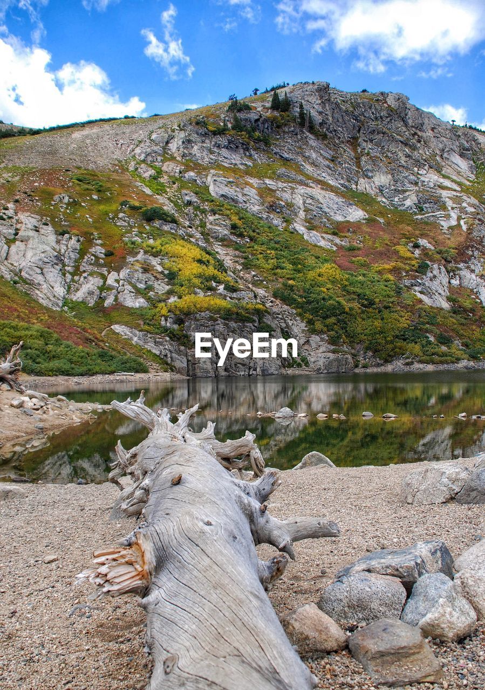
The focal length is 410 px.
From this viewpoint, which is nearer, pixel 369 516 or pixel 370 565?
pixel 370 565

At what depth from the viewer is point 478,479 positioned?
7473 millimetres

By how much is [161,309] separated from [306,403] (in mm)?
30820

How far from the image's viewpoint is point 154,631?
288 cm

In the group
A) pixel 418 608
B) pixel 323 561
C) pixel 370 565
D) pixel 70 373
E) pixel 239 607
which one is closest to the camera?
pixel 239 607

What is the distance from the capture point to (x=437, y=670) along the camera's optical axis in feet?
9.77

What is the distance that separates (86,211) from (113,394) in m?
48.1

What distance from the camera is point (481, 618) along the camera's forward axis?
138 inches

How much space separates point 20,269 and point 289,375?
126 feet

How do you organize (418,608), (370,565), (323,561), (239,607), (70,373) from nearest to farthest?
(239,607) → (418,608) → (370,565) → (323,561) → (70,373)

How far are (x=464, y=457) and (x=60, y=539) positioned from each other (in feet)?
41.5

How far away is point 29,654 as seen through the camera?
3814 millimetres

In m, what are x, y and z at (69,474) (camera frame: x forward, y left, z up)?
(13.51, 5.65, -4.23)

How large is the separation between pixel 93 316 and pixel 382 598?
53.6m

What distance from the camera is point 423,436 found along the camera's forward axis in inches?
714

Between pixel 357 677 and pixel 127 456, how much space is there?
5.95 metres

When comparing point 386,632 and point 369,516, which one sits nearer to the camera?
point 386,632

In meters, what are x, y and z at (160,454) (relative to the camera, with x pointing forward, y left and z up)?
(6.42, 1.28, -1.70)

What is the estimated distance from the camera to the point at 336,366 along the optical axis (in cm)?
6144

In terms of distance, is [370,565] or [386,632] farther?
[370,565]

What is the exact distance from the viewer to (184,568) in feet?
10.7

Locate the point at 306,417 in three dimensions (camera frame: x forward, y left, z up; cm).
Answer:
(2383, -371, -419)

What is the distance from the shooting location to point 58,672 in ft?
11.5
